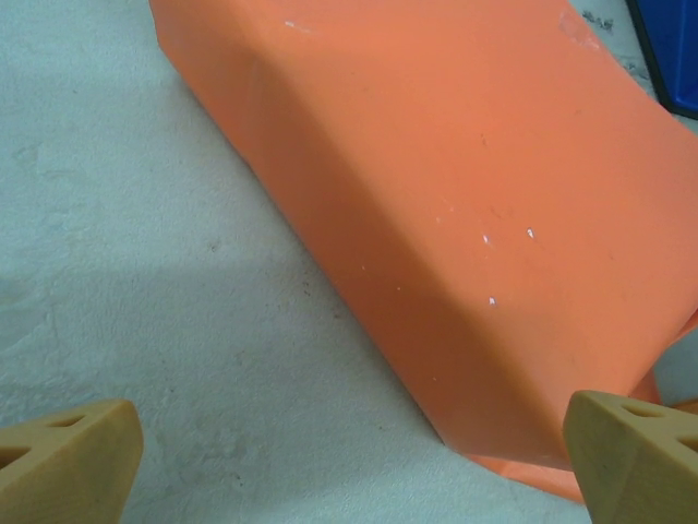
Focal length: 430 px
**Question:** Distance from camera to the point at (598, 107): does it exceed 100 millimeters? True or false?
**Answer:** True.

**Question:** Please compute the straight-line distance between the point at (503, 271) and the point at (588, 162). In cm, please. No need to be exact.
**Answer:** 6 centimeters.

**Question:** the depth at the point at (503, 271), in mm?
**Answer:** 123 millimeters.

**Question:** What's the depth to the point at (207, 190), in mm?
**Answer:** 185 millimeters.

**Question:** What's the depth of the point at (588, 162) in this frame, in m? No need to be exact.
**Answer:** 0.15 meters.

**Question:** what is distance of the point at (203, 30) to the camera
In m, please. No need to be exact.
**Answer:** 0.15 meters.

